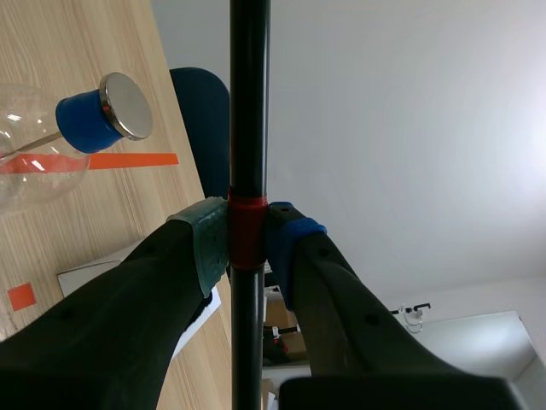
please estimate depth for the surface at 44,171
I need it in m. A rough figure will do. 0.23 m
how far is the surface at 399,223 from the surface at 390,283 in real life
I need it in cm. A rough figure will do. 68 cm
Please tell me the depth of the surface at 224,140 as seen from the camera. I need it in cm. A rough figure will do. 71 cm
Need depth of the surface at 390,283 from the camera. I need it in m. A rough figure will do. 2.42 m
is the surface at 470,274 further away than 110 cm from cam yes
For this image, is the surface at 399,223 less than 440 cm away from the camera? yes
